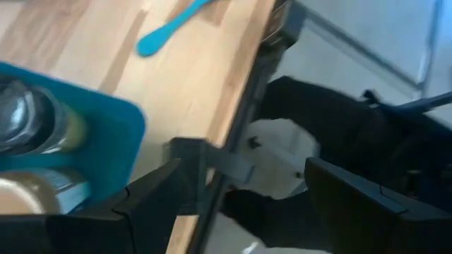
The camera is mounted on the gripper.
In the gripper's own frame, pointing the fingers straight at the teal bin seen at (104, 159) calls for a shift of 13.1 cm left and 4.8 cm down.
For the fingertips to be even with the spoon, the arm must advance 16.9 cm.
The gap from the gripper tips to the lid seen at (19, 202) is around 11.5 cm.
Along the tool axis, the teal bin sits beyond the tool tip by 10.3 cm.
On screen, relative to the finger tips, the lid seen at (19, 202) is lower.
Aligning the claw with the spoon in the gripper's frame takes 9.2 cm left and 6.0 cm up.
